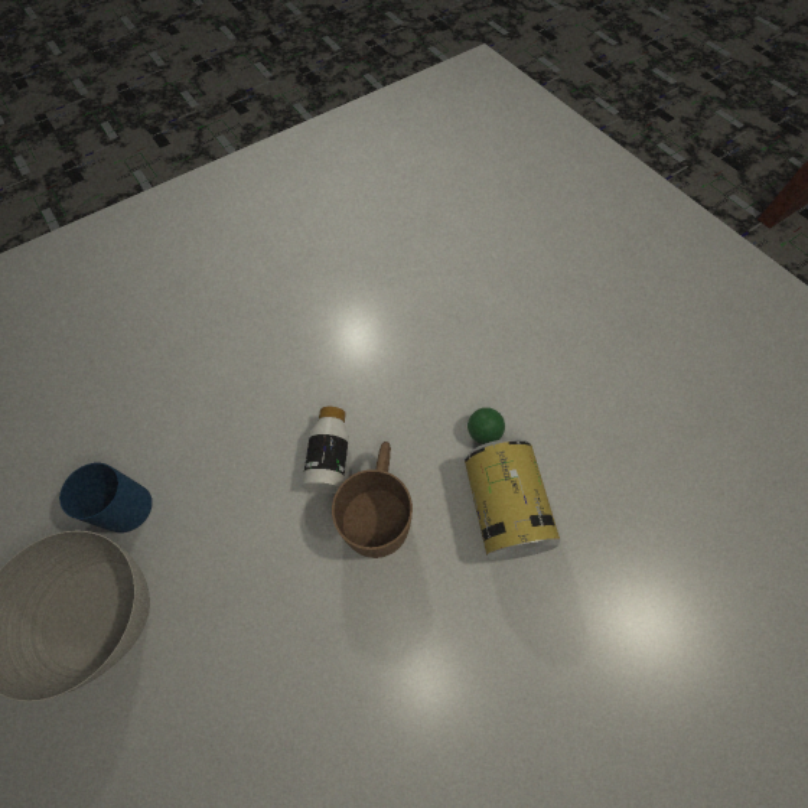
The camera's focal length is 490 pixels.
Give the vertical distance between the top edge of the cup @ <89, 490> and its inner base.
around 6.8 cm
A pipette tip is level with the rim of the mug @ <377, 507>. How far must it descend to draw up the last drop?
around 6.0 cm
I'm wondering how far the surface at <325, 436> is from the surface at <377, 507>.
around 9.6 cm
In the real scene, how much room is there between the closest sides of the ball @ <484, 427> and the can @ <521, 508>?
around 1.5 cm
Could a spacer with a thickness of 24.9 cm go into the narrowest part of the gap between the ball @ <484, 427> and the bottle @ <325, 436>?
nope
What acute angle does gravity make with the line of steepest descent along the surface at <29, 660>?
around 19°
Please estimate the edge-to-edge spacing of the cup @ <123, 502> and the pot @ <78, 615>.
around 1.1 cm
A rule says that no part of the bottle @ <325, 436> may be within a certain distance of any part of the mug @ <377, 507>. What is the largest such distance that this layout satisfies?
around 1.0 cm
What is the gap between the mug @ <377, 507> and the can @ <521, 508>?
around 6.7 cm
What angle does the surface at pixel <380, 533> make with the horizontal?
around 0°
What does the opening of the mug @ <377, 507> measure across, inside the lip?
around 7.4 cm
